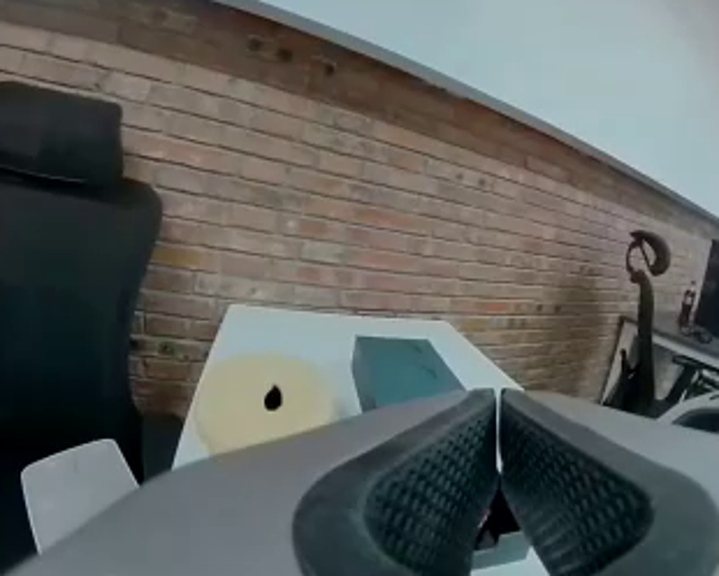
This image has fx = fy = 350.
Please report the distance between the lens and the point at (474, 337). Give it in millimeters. Approximately 1201 mm
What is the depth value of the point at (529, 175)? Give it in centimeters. Approximately 107.2 cm
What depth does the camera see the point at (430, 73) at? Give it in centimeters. Approximately 79.2 cm
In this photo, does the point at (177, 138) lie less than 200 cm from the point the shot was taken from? Yes
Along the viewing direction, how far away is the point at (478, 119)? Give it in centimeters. Approximately 96.6 cm
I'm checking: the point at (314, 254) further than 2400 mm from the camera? No
